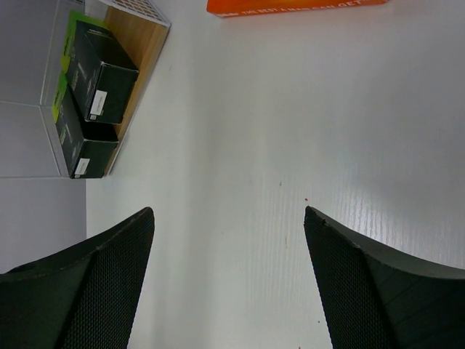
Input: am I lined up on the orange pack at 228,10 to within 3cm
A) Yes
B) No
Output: A
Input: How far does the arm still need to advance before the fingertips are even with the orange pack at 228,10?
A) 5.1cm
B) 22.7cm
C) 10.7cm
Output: B
